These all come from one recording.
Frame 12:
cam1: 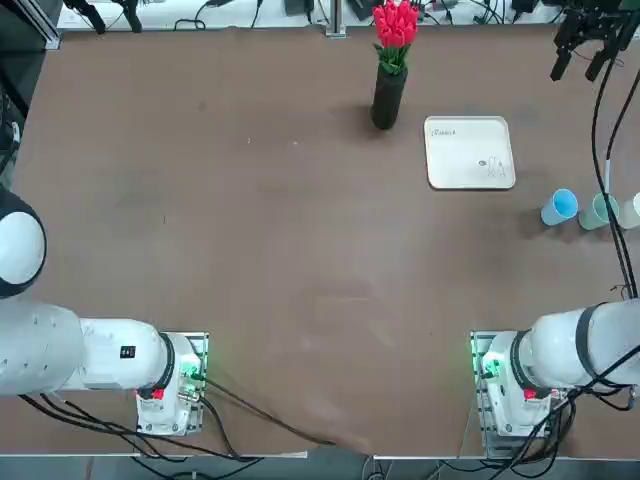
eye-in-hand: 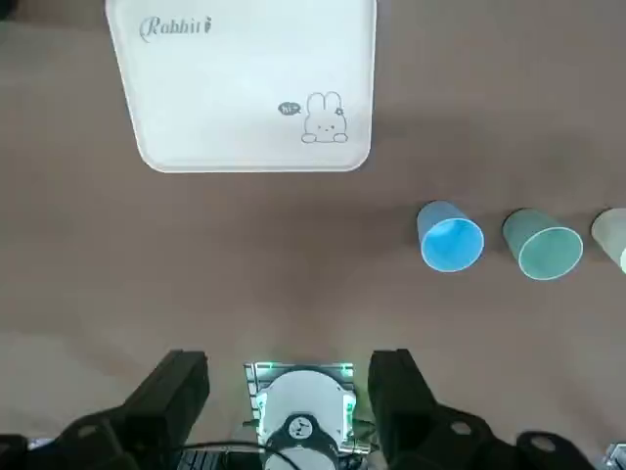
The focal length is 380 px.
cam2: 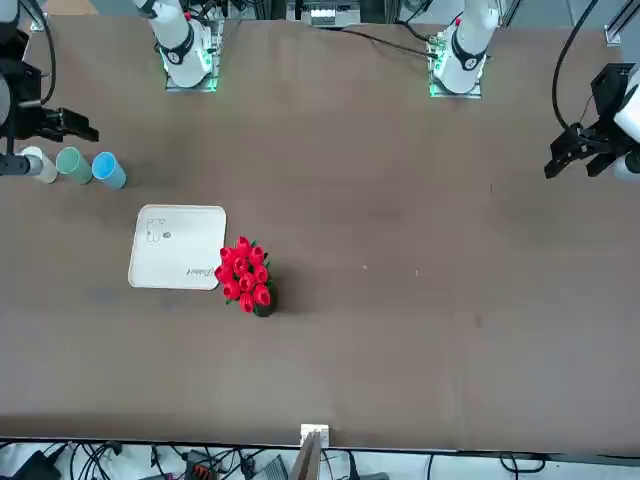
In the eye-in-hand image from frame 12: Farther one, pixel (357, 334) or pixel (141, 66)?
pixel (357, 334)
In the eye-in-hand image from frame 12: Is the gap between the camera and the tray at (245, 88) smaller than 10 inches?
No.
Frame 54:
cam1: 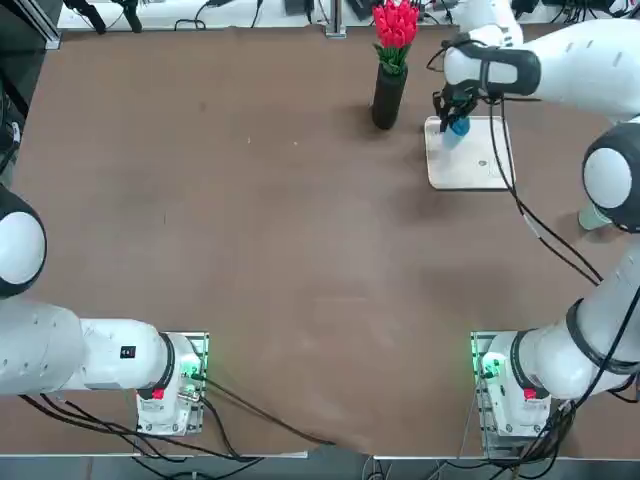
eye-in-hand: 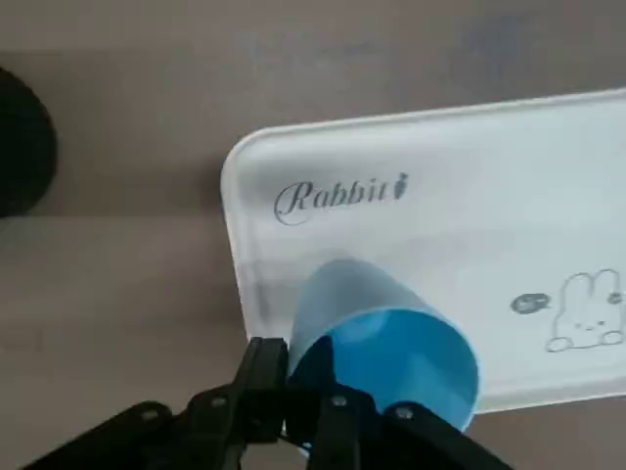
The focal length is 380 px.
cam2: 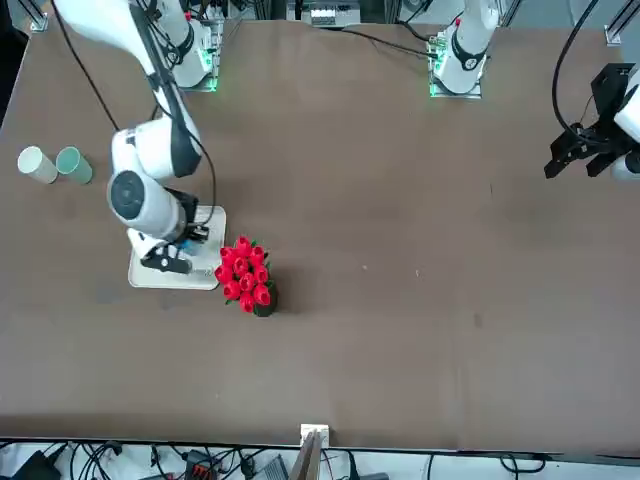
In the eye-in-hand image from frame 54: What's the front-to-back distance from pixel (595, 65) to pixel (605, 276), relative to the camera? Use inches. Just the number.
1.5
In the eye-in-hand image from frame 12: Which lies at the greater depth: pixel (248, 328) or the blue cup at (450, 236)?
pixel (248, 328)
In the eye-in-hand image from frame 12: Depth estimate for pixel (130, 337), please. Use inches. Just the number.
26.4
